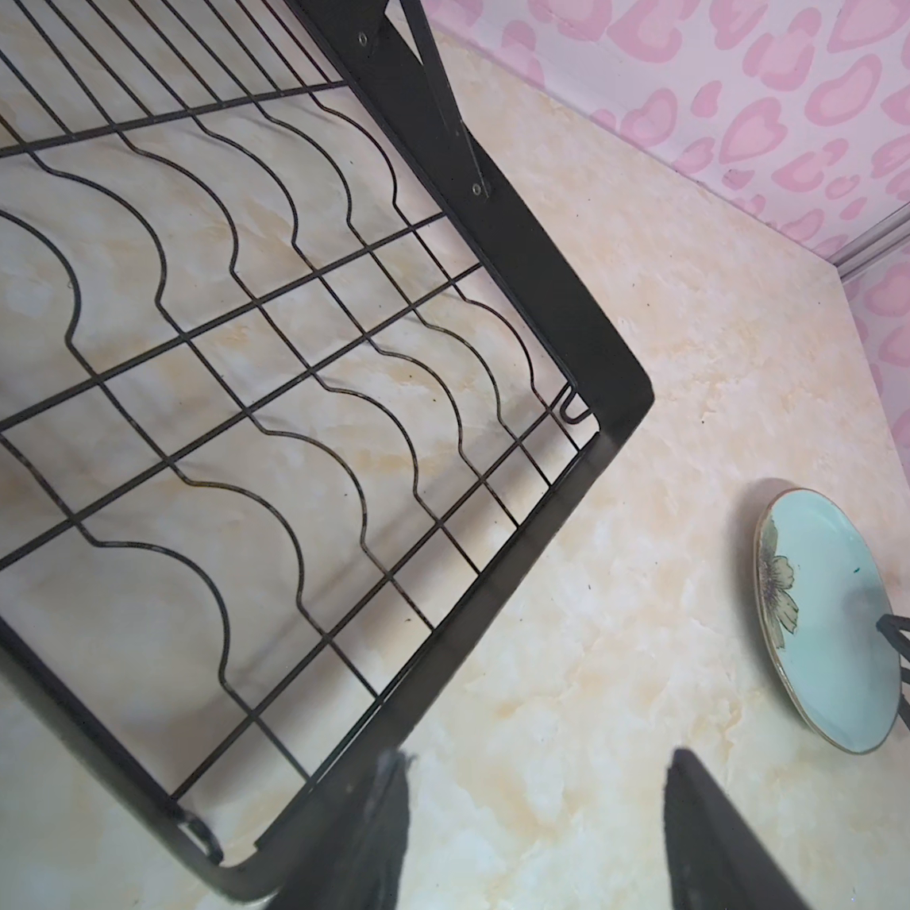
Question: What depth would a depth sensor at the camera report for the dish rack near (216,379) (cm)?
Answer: 23.5 cm

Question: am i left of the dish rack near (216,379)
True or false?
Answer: false

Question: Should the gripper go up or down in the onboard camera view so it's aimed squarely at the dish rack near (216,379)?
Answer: up

